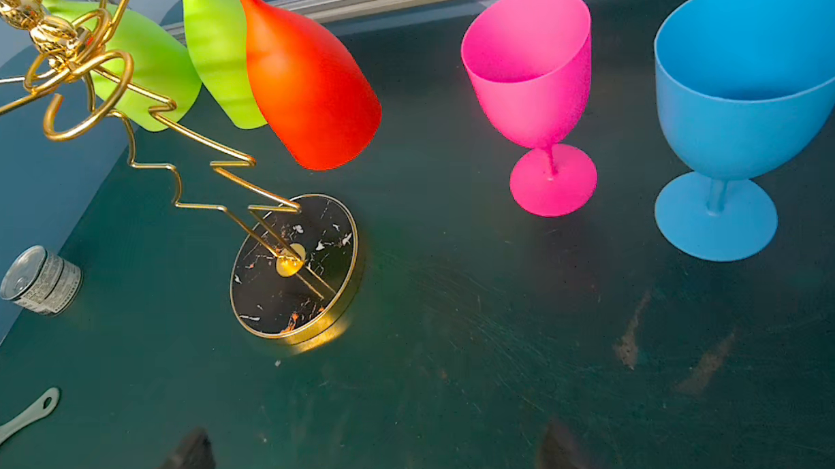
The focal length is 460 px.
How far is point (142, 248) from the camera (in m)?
0.646
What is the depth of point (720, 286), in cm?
32.5
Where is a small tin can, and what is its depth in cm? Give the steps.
Pixel: (41, 281)
Opposite edges: (10, 266), (71, 300)
Span in pixels = √((71 - 10)² + (300 - 266)²) = 70 px
Actual span ≈ 9.5 cm
Distance from the camera = focal length × actual span / span in pixels = 460 × 9.5 / 70 = 62.4 cm
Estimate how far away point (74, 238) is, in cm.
74.3
